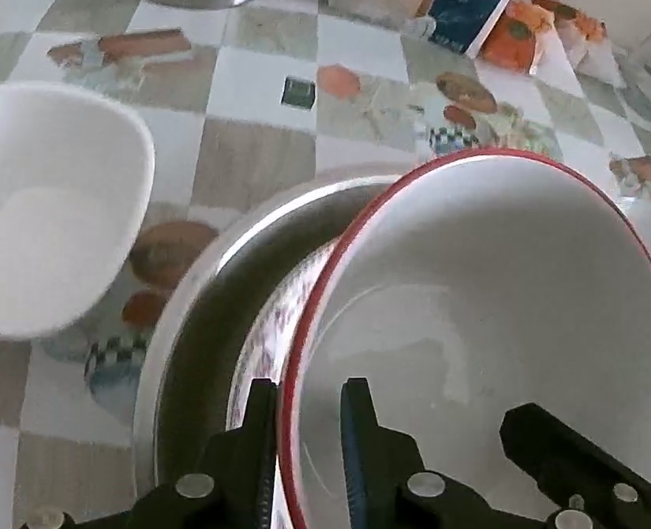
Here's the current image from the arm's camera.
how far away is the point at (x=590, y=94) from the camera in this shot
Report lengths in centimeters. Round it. 41 cm
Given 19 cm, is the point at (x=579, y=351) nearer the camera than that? yes
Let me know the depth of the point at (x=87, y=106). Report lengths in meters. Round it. 0.18 m
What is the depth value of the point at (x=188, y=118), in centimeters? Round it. 26 cm
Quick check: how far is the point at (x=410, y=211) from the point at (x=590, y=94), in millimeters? 412 mm
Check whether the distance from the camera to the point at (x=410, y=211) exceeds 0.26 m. no
